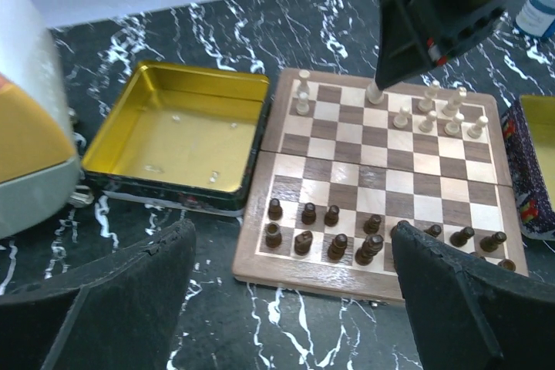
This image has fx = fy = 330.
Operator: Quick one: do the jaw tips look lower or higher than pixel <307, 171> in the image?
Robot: lower
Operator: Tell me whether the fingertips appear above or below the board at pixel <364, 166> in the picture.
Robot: below
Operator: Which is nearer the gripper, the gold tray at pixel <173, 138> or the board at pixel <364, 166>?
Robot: the board
